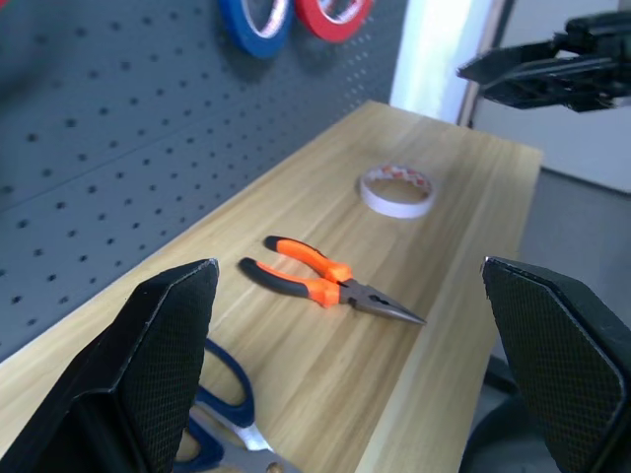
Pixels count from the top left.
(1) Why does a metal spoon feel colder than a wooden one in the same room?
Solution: Metal conducts heat away from your hand faster than wood does.
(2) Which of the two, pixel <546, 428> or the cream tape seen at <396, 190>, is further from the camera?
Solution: cream tape seen at <396, 190>
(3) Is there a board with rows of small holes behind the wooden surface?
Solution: Yes, a grey board with rows of small holes stands behind the wooden surface.
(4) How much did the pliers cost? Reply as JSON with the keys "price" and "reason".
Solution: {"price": null, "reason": "The photo doesn't show what the pliers cost, so I can't tell."}
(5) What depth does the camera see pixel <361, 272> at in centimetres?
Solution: 36.6
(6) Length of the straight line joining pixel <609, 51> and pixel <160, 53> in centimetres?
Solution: 30.0
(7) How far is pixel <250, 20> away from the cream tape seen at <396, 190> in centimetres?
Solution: 24.9
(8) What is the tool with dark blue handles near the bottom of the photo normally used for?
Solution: Cutting paper, tape or fabric
